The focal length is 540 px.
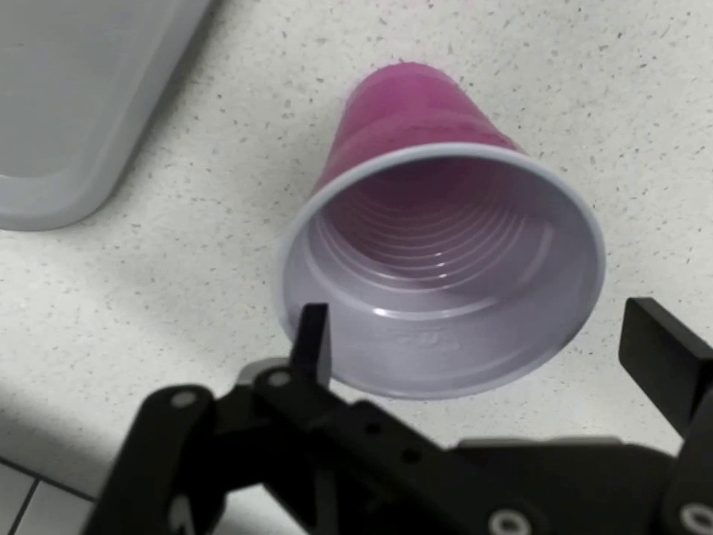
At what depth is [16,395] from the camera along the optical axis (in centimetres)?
36.0

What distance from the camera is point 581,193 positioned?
0.874 feet

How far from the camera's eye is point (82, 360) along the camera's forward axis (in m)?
0.34

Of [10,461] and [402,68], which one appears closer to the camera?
[402,68]

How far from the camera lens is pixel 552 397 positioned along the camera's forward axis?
36.4 centimetres

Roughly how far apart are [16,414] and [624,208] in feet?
1.31

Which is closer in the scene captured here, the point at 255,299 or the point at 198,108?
the point at 198,108

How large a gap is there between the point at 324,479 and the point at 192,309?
9.28 inches

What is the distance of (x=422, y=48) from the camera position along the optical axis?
0.22 meters

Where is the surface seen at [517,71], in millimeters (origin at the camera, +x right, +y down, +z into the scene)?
(69, -84, 229)

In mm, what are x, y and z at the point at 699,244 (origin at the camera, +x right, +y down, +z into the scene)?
(184, -13, 284)

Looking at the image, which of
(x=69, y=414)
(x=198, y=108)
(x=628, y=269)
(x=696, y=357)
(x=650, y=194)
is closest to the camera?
(x=696, y=357)

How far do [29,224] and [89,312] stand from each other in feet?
0.24

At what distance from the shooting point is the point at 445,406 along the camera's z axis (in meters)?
0.37

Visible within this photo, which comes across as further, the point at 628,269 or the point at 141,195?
the point at 628,269

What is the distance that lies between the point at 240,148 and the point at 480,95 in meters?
0.11

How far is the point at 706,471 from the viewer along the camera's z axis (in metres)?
0.08

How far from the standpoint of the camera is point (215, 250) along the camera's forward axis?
288 millimetres

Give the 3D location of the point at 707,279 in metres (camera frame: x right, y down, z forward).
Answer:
(0.198, 0.006, 0.300)

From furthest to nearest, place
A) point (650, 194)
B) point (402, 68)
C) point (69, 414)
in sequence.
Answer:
point (69, 414) → point (650, 194) → point (402, 68)

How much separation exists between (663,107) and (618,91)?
0.02 metres

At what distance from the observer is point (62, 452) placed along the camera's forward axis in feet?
1.31

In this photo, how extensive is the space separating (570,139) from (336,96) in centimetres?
10.9
